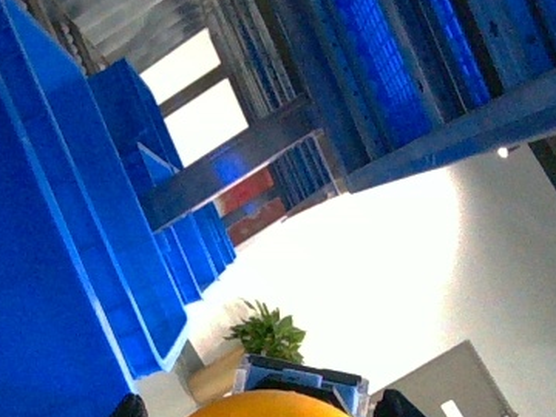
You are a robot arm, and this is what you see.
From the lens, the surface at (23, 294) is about 38.0 centimetres away.
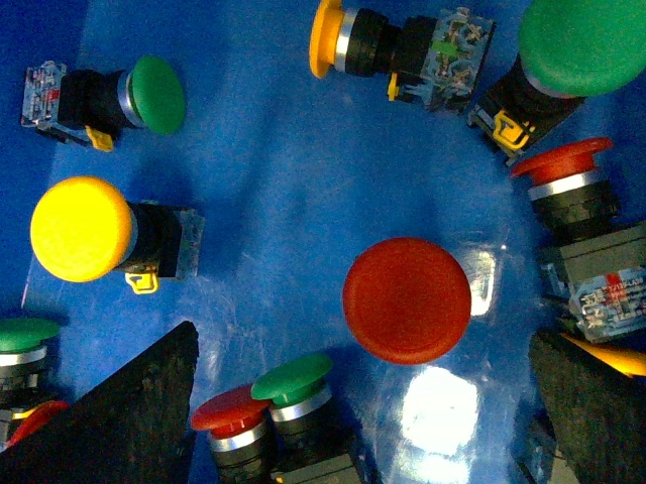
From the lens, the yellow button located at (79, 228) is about 14.3 centimetres away.
